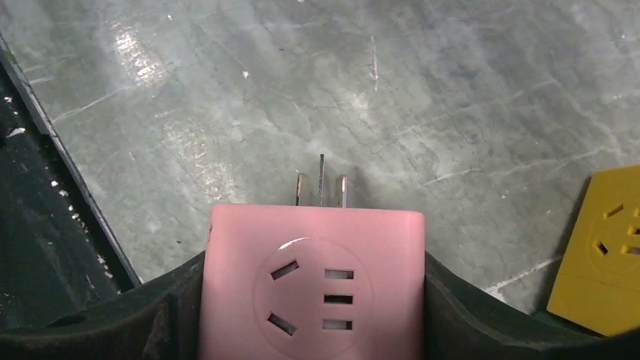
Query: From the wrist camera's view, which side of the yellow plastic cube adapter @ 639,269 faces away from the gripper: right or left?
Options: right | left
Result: right
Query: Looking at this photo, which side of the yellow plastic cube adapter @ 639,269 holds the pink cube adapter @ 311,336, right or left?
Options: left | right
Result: left
